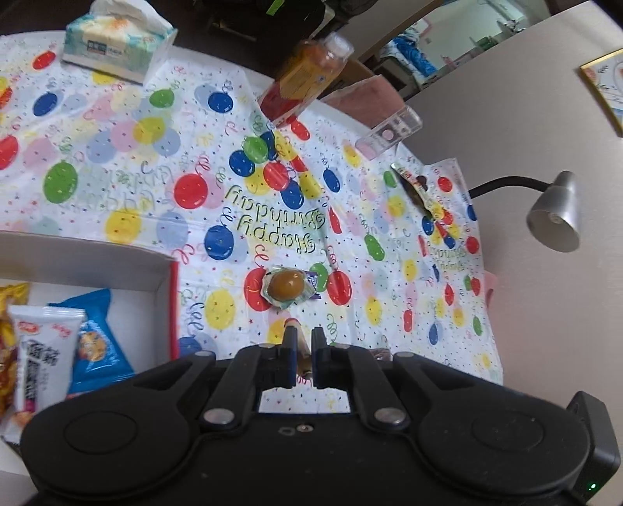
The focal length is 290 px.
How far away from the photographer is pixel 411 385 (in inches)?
2.92

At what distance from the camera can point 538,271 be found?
0.647 m

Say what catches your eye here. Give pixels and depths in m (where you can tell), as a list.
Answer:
- white box (164, 272): 0.207 m
- white packet (43, 354)
- blue packet (97, 343): 0.192 m

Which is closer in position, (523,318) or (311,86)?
(311,86)

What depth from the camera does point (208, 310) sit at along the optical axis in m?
0.297

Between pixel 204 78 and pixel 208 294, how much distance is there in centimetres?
34.6

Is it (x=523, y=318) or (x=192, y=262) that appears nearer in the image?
(x=192, y=262)

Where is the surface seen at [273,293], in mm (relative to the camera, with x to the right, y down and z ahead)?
(-38, 34, 340)

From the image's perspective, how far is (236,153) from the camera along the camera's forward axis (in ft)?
1.236

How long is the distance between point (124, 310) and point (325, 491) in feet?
0.882

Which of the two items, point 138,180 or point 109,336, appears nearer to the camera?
point 109,336

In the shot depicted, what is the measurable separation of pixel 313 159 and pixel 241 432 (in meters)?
0.469

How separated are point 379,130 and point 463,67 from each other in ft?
2.505

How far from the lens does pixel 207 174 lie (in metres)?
0.340

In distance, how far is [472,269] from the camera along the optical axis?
673mm

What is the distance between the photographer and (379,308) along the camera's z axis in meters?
0.463

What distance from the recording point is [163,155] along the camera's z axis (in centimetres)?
30.9

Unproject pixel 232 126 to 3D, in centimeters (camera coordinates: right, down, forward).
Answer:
(-10.8, -20.4, 38.5)
